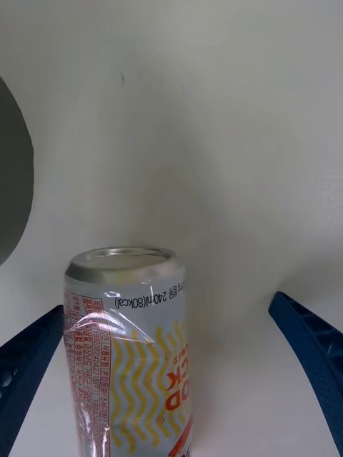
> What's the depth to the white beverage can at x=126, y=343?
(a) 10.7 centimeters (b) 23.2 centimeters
(a)
